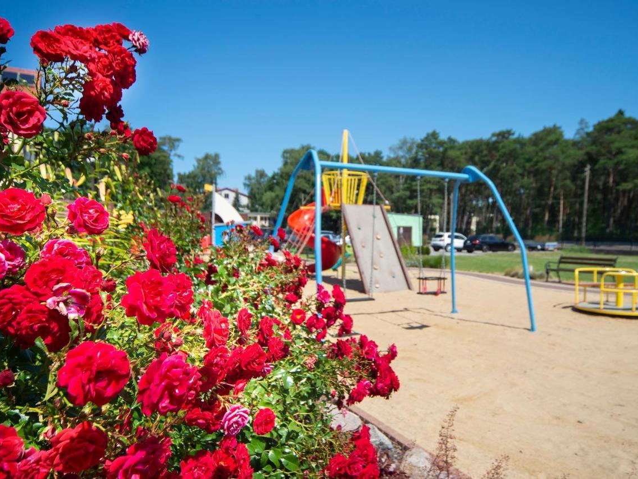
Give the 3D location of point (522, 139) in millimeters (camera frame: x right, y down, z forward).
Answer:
(26886, -13125, 58558)

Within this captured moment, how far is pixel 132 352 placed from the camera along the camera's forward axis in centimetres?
120

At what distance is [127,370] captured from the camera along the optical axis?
827 mm

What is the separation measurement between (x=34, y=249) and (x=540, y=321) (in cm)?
866

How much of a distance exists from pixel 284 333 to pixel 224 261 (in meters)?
0.97

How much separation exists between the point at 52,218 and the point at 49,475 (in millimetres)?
714

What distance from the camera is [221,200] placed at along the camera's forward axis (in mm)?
24692

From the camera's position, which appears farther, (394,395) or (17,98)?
(394,395)

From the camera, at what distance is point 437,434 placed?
3457 mm

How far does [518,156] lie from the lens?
57487 millimetres

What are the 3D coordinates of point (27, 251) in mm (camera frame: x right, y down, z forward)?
(-903, 36, 1410)

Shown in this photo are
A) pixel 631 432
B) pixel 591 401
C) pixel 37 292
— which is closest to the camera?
pixel 37 292

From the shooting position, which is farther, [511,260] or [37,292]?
[511,260]

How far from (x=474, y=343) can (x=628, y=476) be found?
3.79 m

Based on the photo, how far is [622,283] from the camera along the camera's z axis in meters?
9.24

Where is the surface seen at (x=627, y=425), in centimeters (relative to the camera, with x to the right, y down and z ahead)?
(258, 156, 371)

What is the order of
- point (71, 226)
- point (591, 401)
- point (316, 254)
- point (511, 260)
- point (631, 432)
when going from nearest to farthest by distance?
point (71, 226) < point (631, 432) < point (591, 401) < point (316, 254) < point (511, 260)

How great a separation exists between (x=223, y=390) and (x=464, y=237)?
133 feet

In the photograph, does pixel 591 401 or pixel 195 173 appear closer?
pixel 591 401

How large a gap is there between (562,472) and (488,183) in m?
6.00

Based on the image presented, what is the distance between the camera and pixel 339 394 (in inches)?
87.0

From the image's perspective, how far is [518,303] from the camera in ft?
34.2

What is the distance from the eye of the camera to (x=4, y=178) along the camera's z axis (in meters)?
1.41
